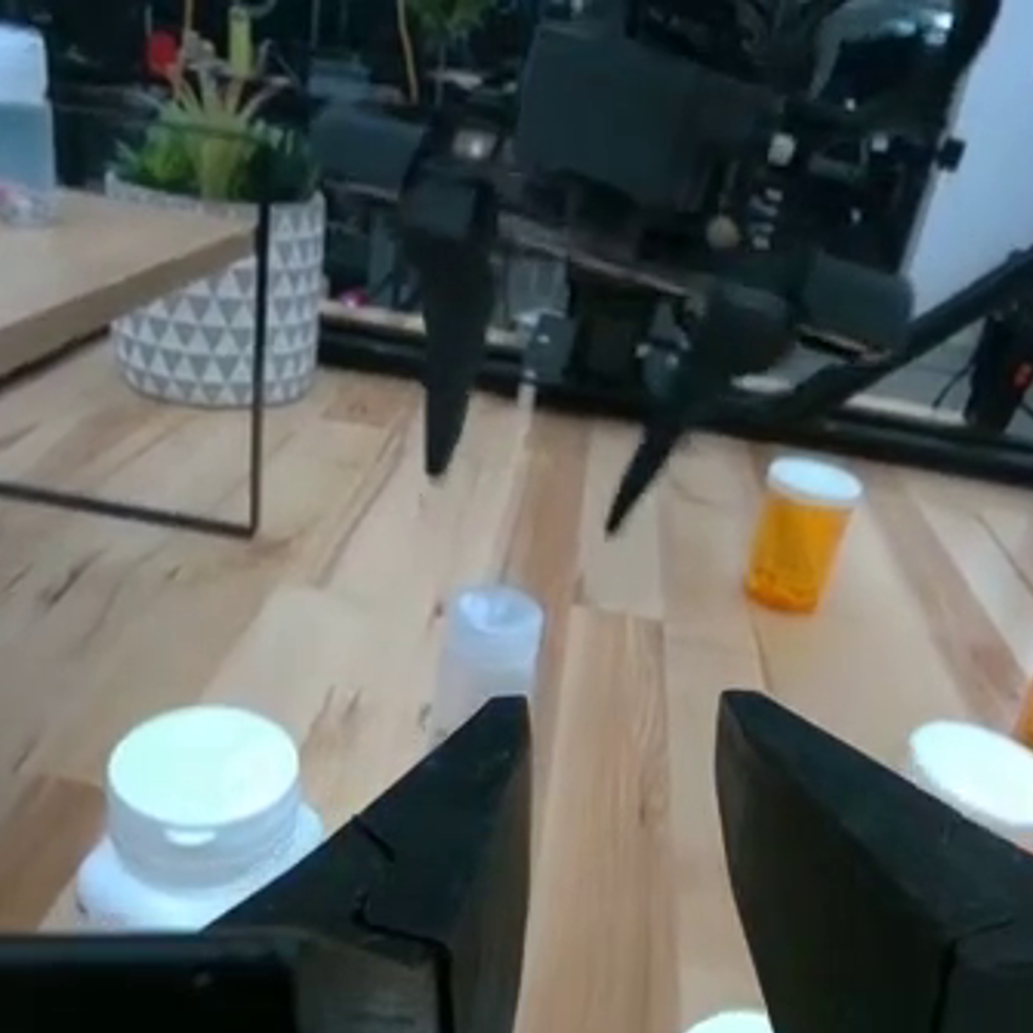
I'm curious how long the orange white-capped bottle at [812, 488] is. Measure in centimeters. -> It comes to about 7.3 centimeters.
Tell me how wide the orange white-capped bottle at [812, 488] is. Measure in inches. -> roughly 1.6 inches
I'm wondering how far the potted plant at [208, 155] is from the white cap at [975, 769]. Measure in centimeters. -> 52.3 centimeters
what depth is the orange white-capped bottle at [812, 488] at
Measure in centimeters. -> I'd estimate 47.1 centimeters.
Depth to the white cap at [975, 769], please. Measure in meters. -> Somewhere near 0.280 meters.
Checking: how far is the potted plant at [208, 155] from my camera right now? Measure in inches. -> Somewhere near 22.7 inches.
